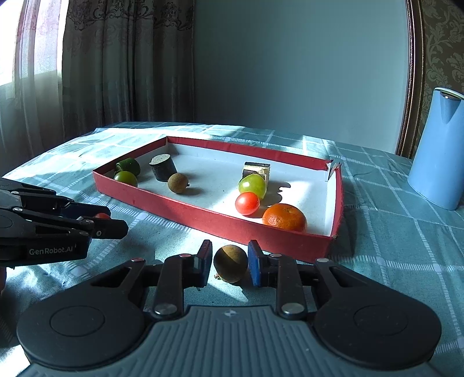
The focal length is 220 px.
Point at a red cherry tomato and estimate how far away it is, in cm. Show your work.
Location: (247, 203)
Edge pixels: (236, 209), (257, 197)
Size in the image = √((257 − 236)² + (209 − 197)²) = 24 px
Real size ≈ 2.7 cm
Depth = focal length × real size / size in the image = 220 × 2.7 / 24 = 24.8 cm
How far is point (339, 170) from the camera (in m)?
0.286
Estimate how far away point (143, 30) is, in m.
0.803
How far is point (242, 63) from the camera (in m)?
1.057
